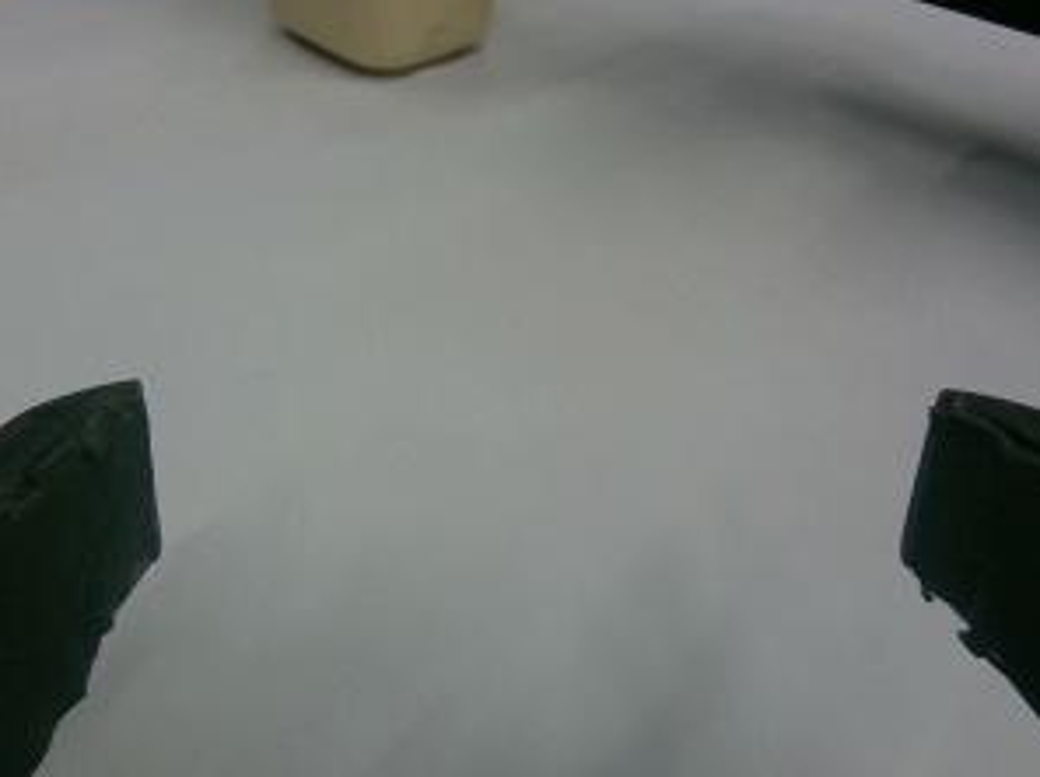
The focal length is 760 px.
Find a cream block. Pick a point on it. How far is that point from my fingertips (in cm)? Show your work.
Where the fingertips would meet: pixel (523, 436), depth ≈ 11.4 cm
Cream block: pixel (390, 15), depth ≈ 30.8 cm
Forward = object depth − fingertip depth = 30.8 − 11.4 = 19.4 cm
Right of the fingertips ≈ -3.8 cm
Down from the fingertips ≈ -15.8 cm
Distance = √(forward² + right² + down²) = √(19.4² + (-3.8)² + (-15.8)²) = 25.3 cm
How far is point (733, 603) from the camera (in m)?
0.165
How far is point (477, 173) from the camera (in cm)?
28.1
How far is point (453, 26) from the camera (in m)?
0.333
